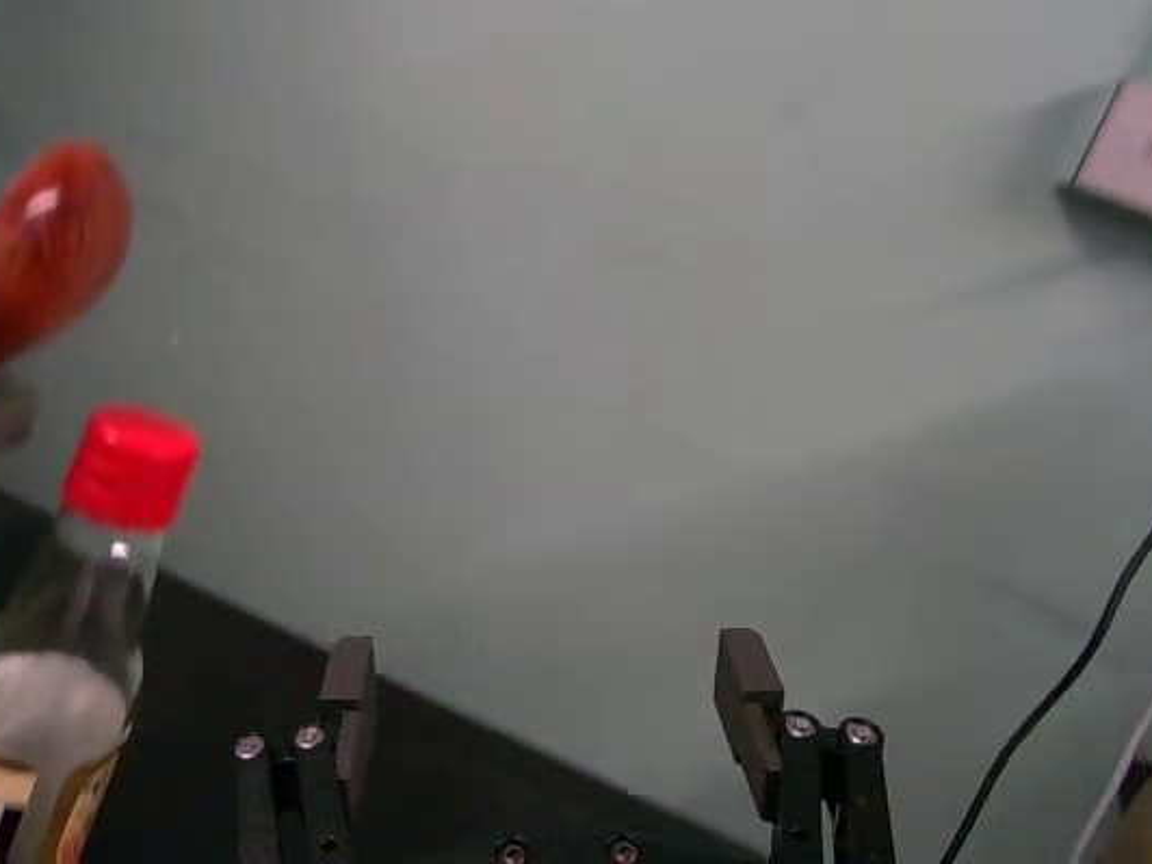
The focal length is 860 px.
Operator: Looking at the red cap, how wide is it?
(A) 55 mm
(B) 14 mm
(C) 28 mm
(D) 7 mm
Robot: (C) 28 mm
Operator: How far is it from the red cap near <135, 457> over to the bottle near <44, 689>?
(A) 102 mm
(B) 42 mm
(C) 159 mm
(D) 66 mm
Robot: (D) 66 mm
